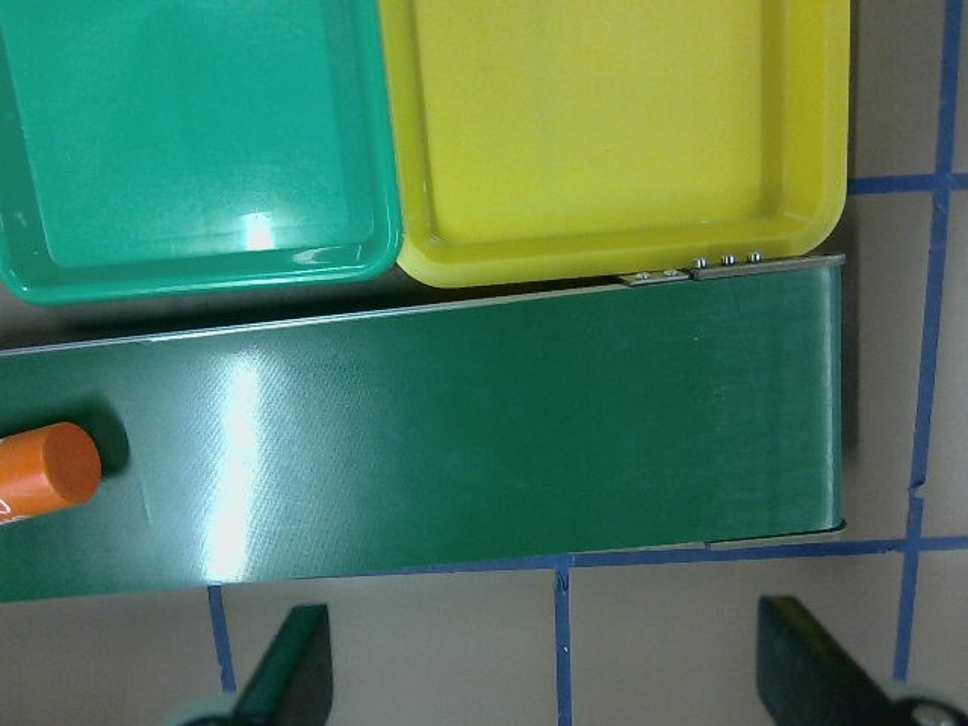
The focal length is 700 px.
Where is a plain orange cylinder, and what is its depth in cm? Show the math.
Position in the image: (52, 462)
Edges: (34, 431), (55, 510)
Size in the image = sqrt((55 - 34)**2 + (510 - 431)**2) = 82 px
Actual size ~ 4.4 cm
Depth = focal length * actual size / size in the image = 700 * 4.4 / 82 = 37.6 cm
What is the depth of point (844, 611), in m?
0.486
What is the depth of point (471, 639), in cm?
49.4
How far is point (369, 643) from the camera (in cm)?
49.7
